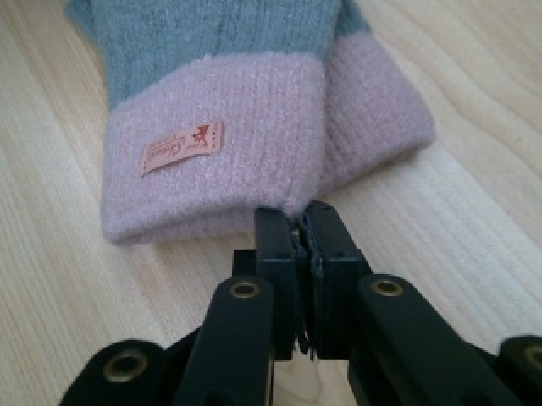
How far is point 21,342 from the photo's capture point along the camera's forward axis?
138 millimetres

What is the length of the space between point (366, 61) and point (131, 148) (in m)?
0.094

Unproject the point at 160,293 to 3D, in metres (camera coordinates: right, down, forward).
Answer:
(-0.043, 0.035, 0.139)

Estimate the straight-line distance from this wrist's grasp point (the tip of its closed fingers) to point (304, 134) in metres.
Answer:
0.029

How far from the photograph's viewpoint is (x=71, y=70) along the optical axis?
166 millimetres

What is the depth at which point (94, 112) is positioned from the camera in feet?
0.525

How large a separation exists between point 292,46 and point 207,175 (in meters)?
0.054

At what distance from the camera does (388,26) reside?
16.2 centimetres

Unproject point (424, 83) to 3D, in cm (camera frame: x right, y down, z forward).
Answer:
(6.4, -5.0, 15.5)

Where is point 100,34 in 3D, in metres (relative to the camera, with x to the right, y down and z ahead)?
(-0.073, -0.072, 0.154)

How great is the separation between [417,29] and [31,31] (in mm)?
180

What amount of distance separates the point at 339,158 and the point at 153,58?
0.264ft

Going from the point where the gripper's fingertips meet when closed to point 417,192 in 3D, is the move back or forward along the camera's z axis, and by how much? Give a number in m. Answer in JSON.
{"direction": "forward", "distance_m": 0.031}

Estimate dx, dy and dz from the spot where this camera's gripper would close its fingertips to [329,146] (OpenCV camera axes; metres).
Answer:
(0.015, -0.027, 0.021)

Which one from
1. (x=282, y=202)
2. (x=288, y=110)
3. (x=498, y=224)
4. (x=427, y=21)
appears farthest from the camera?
(x=427, y=21)

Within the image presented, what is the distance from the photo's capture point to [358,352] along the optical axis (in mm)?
73

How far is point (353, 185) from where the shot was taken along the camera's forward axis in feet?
0.479

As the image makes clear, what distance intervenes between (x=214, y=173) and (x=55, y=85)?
0.352 feet

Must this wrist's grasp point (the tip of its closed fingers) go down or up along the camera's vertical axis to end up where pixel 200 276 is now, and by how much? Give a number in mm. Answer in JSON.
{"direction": "down", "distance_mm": 22}

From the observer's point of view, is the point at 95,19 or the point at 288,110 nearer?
the point at 288,110

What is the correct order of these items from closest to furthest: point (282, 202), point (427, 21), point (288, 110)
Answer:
point (282, 202)
point (288, 110)
point (427, 21)

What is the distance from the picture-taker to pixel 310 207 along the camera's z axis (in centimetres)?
9.9

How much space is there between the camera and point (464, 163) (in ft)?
0.478

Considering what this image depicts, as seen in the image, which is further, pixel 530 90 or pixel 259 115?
pixel 530 90

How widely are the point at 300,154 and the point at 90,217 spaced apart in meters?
0.092

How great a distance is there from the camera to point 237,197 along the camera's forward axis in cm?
9.9

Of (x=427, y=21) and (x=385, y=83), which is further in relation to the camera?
(x=427, y=21)
